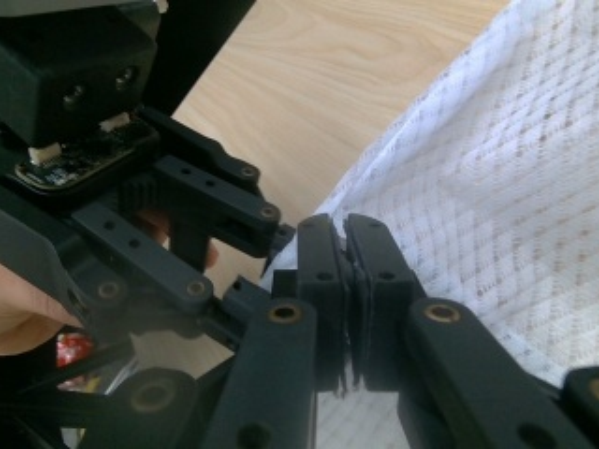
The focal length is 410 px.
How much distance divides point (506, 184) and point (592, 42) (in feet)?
0.183

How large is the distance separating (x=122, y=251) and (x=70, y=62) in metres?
0.053

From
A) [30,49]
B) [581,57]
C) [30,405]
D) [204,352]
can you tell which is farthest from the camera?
[30,405]

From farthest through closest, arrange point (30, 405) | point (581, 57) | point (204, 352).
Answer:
point (30, 405)
point (204, 352)
point (581, 57)

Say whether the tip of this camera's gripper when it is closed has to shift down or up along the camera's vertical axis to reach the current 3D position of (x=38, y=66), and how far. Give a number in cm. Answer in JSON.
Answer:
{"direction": "up", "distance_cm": 4.7}

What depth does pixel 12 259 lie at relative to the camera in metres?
0.129

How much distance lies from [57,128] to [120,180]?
1.07 inches

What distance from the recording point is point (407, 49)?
230mm

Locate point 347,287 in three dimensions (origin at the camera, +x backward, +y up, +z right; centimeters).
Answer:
(-8.4, -1.3, 1.0)

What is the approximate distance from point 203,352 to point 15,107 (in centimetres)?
16.8

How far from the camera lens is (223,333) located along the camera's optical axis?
12.2 centimetres

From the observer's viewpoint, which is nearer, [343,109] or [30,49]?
[30,49]

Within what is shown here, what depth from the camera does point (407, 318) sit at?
0.229ft

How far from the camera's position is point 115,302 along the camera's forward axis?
0.374ft

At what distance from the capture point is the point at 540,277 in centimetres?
13.7

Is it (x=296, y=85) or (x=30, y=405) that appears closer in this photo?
(x=296, y=85)

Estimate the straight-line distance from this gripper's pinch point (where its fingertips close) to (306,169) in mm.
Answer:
140

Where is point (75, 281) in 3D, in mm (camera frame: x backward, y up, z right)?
(-114, -16, -63)

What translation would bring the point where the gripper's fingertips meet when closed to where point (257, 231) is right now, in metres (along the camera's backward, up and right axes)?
(-0.041, 0.004, -0.025)

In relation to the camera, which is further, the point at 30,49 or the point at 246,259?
the point at 246,259

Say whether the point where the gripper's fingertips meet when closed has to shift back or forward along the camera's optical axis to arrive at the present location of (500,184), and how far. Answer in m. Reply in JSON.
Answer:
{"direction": "forward", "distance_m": 0.039}

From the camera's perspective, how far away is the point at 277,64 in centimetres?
31.8

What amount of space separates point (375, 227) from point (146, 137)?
0.098 m

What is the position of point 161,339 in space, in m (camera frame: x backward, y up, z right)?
(-0.270, -0.076, -0.091)

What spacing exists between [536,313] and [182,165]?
0.447 feet

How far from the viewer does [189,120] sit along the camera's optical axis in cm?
38.0

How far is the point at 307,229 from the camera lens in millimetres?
99
